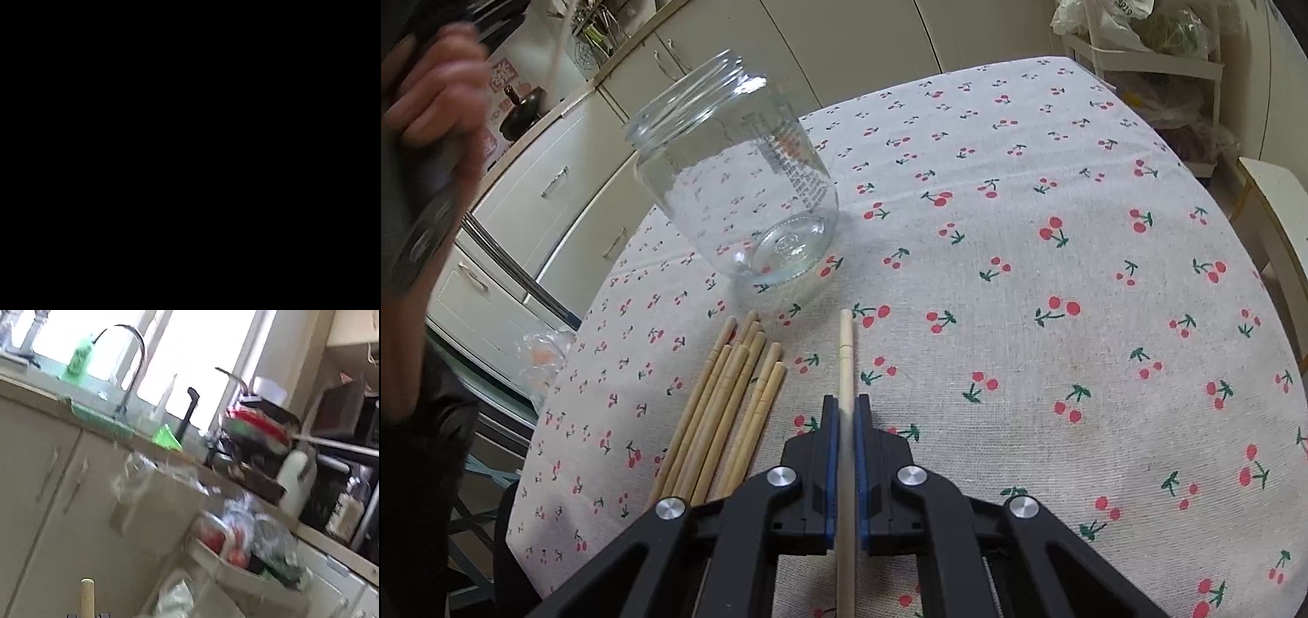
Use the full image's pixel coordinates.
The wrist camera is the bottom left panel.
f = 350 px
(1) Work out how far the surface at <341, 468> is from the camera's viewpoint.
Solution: Approximately 1.27 meters
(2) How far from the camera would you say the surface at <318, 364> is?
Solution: Approximately 1.69 meters
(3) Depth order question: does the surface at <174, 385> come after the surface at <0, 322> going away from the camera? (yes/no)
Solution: Yes
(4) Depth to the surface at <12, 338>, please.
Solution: Approximately 1.28 meters
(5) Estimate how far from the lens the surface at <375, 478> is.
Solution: Approximately 1.16 meters
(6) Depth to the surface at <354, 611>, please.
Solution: Approximately 0.82 meters
